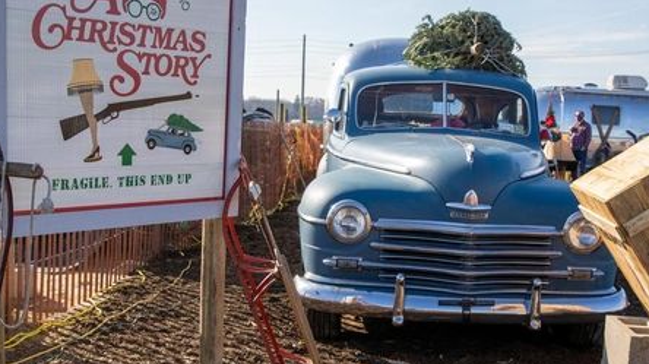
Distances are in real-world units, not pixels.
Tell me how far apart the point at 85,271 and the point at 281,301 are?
167cm

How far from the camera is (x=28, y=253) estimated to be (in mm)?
3548

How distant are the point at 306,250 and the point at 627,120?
666 inches

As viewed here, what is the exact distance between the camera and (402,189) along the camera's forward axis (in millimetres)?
5007

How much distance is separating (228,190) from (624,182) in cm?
192

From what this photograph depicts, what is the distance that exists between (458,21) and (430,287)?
10.5ft

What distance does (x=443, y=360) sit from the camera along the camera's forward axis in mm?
4978

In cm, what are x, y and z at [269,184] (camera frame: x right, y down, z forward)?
(-92, 5, 1272)

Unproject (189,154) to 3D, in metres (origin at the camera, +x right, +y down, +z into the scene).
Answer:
(-0.65, -0.13, 3.66)

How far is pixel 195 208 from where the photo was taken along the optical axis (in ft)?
12.1

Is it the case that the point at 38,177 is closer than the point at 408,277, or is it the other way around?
the point at 38,177

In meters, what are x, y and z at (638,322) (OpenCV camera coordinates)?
(1.70, 0.76, 4.09)

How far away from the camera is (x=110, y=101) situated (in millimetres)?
3328

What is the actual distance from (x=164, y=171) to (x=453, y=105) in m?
3.56

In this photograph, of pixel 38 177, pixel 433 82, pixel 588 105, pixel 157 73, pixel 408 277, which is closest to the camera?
pixel 38 177

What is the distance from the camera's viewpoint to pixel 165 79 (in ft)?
11.6

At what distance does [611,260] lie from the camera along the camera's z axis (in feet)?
16.3

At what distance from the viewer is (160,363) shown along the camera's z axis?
4.73m

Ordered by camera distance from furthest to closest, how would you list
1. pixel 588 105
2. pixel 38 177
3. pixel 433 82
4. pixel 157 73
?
pixel 588 105, pixel 433 82, pixel 157 73, pixel 38 177

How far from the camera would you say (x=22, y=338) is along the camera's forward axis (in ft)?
17.3

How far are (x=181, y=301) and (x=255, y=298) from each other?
2779 millimetres

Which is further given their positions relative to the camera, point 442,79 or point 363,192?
point 442,79

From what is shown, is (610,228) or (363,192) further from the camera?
(363,192)
